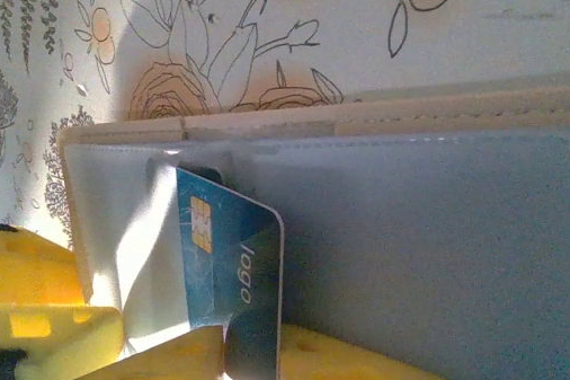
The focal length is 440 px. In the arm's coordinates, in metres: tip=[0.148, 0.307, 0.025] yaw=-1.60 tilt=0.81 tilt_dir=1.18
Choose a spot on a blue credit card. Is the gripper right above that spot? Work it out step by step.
Blue credit card: at (231, 233)
Spot straight below the gripper: (248, 347)
Error right in the picture: about 0.001 m
Error up in the picture: about 0.027 m
Picture right, in the arm's axes = (cos(yaw), sin(yaw)) = (cos(-1.60), sin(-1.60)) = (-0.029, -1.000)
Picture up, in the arm's axes = (-sin(yaw), cos(yaw)) = (1.000, -0.029)
Move = error right * picture right + error up * picture up = 0.001 * (-0.029, -1.000) + 0.027 * (1.000, -0.029) = (0.027, -0.002) m
Goal = tip + move = (0.148, 0.307) + (0.027, -0.002) = (0.175, 0.305) m
Distance to move = sqrt(0.027^2 + (-0.002)^2) = 0.027 m
Lined up (within 0.02 m)? 0.027 >= 0.02, so no
